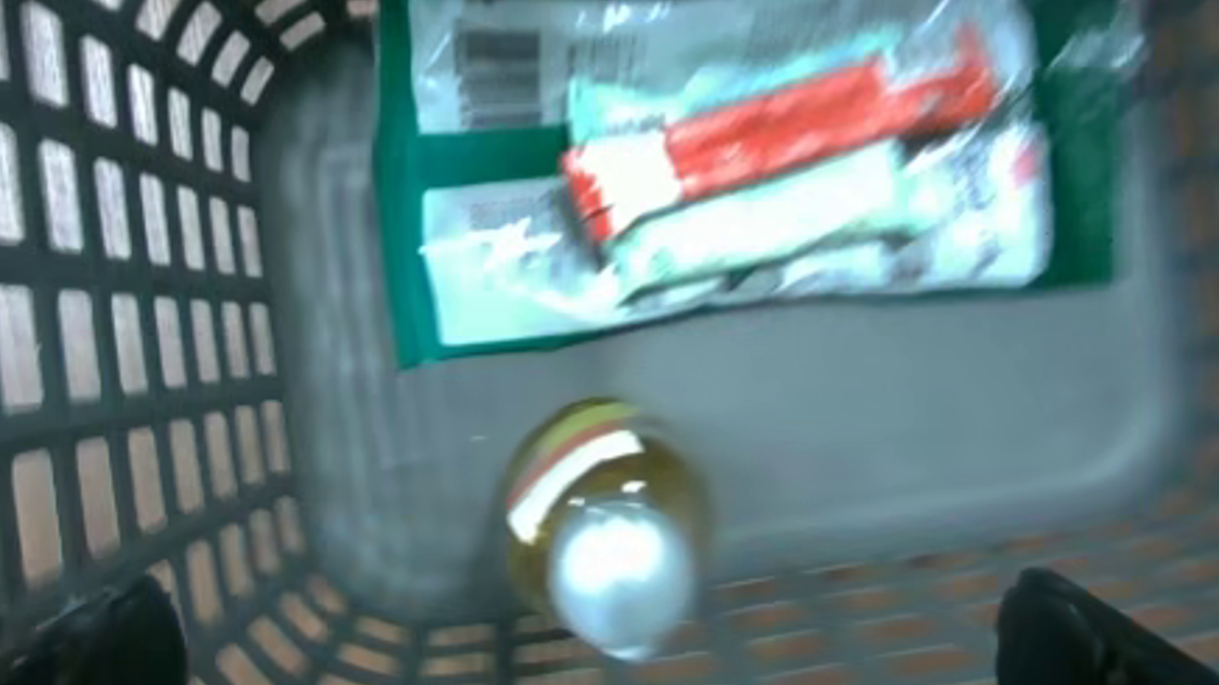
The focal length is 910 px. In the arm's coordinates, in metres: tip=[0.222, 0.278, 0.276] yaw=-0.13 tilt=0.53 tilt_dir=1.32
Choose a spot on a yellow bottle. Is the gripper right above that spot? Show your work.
Yellow bottle: pixel (605, 501)
Where the gripper would land: (558, 483)
Gap right in the picture ≈ 0.009 m
Gap up in the picture ≈ -0.002 m
Picture right, in the arm's axes = (cos(yaw), sin(yaw)) = (cos(-0.13), sin(-0.13)) = (0.992, -0.130)
Picture up, in the arm's axes = (-sin(yaw), cos(yaw)) = (0.130, 0.992)
Move = gap right · picture right + gap up · picture up = 0.009 · (0.992, -0.130) + (-0.002) · (0.130, 0.992) = (0.009, -0.003) m
Target = tip + move = (0.222, 0.278) + (0.009, -0.003) = (0.231, 0.275) m
Distance to move = √(0.009² + (-0.003)²) = 0.009 m
Lined up (within 0.02 m)? 0.009 < 0.02, so yes
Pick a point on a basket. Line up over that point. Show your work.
Basket: pixel (57, 395)
Where the gripper would land: (558, 483)
Gap right in the picture ≈ -0.112 m
Gap up in the picture ≈ 0.019 m
Picture right, in the arm's axes = (cos(yaw), sin(yaw)) = (cos(-0.13), sin(-0.13)) = (0.992, -0.130)
Picture up, in the arm's axes = (-sin(yaw), cos(yaw)) = (0.130, 0.992)
Move = gap right · picture right + gap up · picture up = -0.112 · (0.992, -0.130) + 0.019 · (0.130, 0.992) = (-0.109, 0.033) m
Target = tip + move = (0.222, 0.278) + (-0.109, 0.033) = (0.113, 0.311) m
Distance to move = √((-0.109)² + 0.033²) = 0.114 m
Lined up already (within 0.02 m)? 0.114 ≥ 0.02, so no
